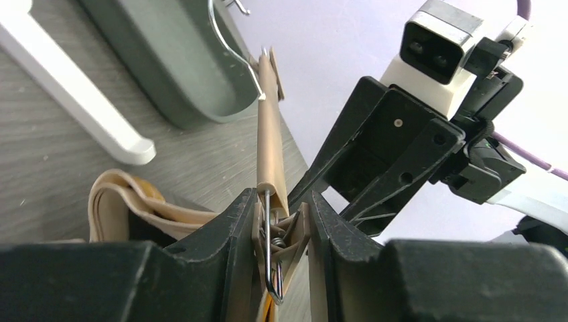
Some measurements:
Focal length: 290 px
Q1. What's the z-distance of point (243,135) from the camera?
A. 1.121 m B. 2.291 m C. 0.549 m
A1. C

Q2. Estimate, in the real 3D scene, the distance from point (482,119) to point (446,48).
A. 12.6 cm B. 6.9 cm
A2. A

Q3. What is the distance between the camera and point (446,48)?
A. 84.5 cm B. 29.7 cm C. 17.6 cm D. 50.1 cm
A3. C

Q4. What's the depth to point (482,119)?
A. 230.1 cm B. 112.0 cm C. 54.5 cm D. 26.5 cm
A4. D

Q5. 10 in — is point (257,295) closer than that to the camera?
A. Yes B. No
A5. A

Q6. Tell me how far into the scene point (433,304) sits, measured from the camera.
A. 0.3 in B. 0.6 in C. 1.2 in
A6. C

